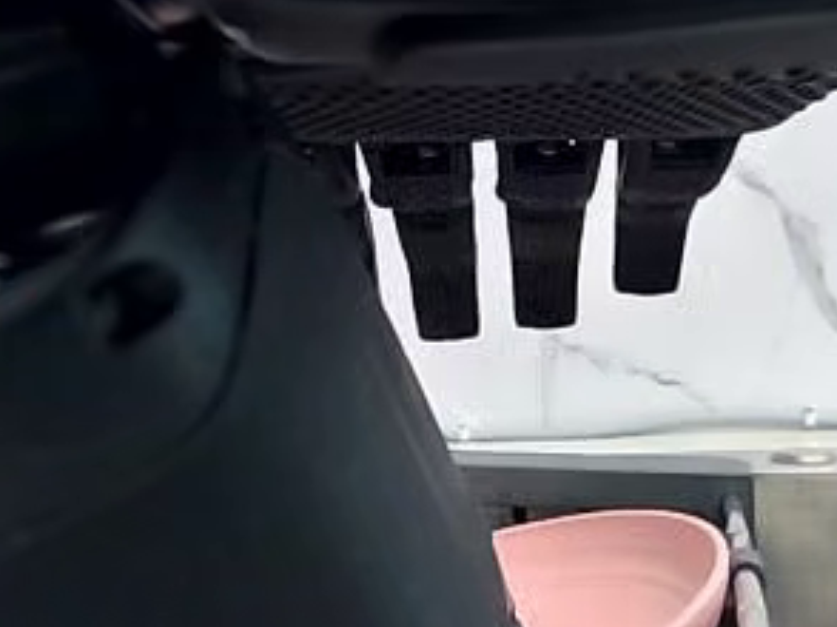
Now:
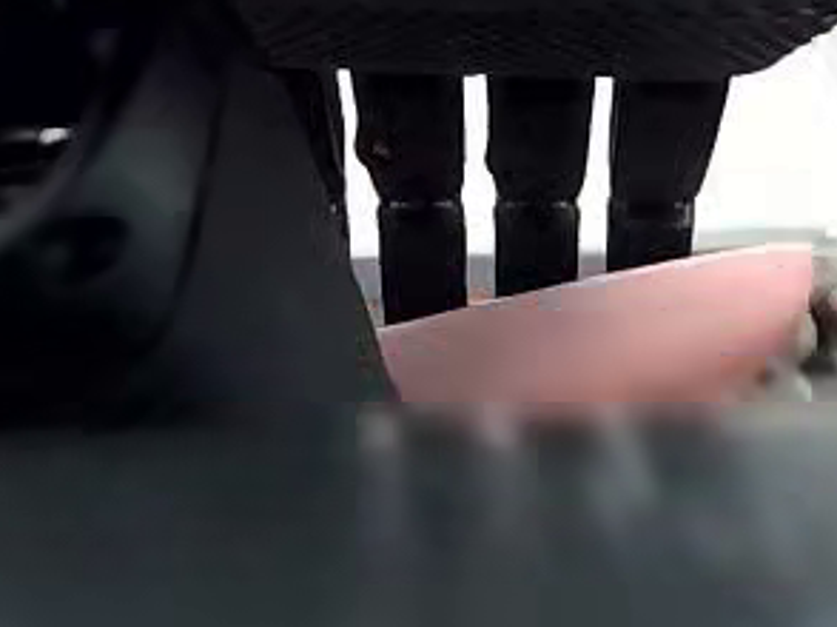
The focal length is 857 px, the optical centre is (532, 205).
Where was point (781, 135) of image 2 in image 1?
[797, 321]
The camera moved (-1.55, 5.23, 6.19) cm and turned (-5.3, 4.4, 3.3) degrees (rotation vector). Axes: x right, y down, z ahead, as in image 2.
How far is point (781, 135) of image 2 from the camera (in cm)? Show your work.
Match in image 1: (797, 321)
Lens distortion: small
Corrected for the turn = (797, 321) rotated by (5.3, -4.4, -3.3) degrees = (729, 226)
Shift in y = 226 - 135 = 91 px
Pixels from centre = 226 - 205 = 21 px
Depth = (focal length * move down - pixels from centre * move ahead) / shift = (857 * 5.23 - 21 * 6.19) / 91 = (4482.11 - 129.99) / 91 = 4352.12 / 91 = 47.8 cm
